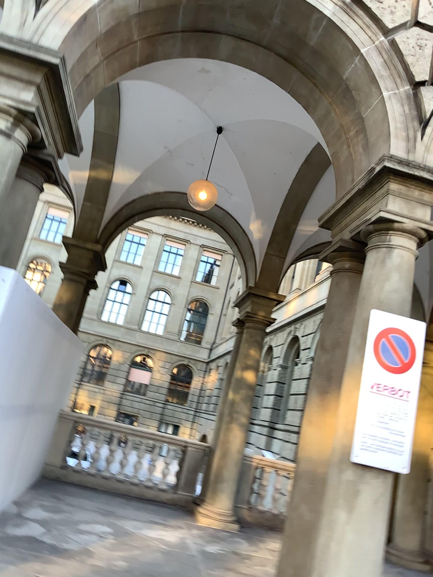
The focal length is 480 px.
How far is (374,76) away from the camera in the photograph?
12.5 ft

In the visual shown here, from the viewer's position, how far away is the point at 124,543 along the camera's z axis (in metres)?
4.73

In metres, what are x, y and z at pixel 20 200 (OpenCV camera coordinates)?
(-1.54, -0.65, 3.79)

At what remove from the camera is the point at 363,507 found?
300cm

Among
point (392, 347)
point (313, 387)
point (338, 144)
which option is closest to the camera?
point (392, 347)

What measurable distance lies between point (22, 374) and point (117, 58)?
9.96ft

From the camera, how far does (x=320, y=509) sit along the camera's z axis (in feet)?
10.3

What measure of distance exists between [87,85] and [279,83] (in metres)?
1.91

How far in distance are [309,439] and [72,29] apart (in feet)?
11.7

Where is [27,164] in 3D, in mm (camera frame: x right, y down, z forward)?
(-1479, -925, 3760)

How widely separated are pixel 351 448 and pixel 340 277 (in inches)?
56.7

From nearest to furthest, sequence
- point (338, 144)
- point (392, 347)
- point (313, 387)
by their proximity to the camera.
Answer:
point (392, 347), point (313, 387), point (338, 144)

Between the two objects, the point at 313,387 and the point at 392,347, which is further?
the point at 313,387

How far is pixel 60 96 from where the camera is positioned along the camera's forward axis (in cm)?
365

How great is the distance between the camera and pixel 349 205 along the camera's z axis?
409 cm

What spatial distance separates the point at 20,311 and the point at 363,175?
298 cm

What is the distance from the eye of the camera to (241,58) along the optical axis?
4766 mm

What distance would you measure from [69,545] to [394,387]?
10.6ft

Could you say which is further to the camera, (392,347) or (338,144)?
(338,144)

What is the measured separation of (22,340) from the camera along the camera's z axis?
420 centimetres

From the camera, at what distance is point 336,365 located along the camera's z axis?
3729 mm

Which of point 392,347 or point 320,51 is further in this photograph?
point 320,51

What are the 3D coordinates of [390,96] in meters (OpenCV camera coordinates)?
(1.37, -1.46, 3.76)
